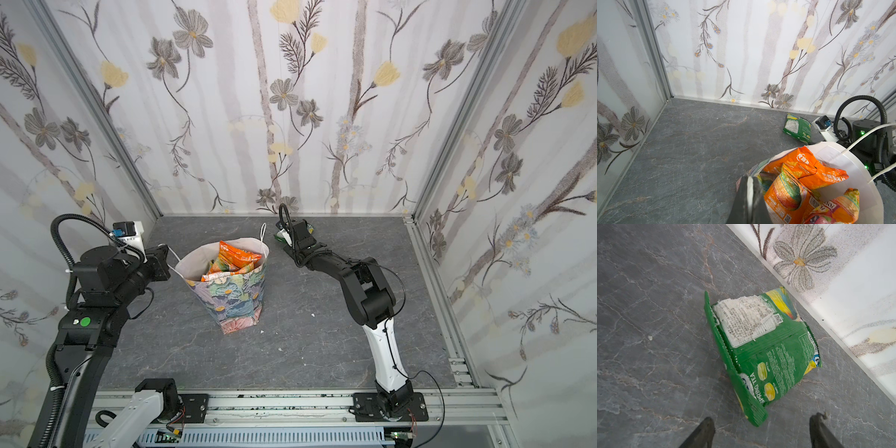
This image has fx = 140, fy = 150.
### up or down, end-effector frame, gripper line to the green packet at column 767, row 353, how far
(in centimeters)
Up: 0.8cm.

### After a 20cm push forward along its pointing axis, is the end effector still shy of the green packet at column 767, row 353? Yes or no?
No.

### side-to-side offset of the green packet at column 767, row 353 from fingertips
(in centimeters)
Right: 0.9cm.

